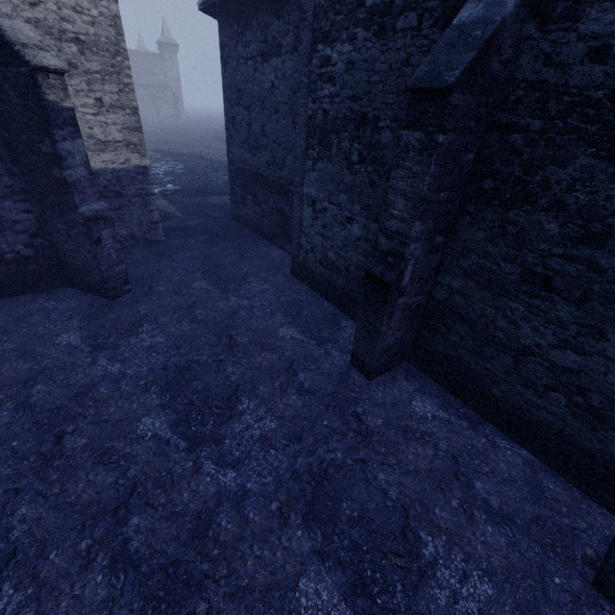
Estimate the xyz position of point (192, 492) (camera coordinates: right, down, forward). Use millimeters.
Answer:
(-1556, 2507, 4168)

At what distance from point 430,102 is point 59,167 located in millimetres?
7008

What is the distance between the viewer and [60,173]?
6324 millimetres

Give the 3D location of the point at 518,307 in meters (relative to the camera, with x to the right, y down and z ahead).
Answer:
(3.11, 0.01, 4.54)

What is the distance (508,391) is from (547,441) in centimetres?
85

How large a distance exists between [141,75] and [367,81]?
91297mm

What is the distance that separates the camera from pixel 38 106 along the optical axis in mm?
5629

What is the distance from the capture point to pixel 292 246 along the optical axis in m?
9.26

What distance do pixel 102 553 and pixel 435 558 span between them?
393 cm

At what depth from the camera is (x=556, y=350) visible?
168 inches

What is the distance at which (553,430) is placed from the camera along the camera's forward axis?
461cm

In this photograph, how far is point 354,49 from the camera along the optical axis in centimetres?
565

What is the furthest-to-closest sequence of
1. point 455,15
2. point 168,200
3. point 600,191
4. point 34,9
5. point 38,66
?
point 168,200 → point 34,9 → point 38,66 → point 455,15 → point 600,191

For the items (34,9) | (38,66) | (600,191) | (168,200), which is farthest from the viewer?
(168,200)

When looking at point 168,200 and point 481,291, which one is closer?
point 481,291

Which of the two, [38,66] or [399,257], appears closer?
[399,257]

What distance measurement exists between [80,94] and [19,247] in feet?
15.0

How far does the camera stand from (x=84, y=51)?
810cm

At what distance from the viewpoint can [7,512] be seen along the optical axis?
12.6 ft

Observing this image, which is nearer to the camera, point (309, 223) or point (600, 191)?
point (600, 191)

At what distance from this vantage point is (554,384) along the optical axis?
4.41 meters

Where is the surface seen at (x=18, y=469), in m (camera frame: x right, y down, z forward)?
(-4.02, 2.25, 4.28)

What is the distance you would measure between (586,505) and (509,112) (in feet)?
18.1
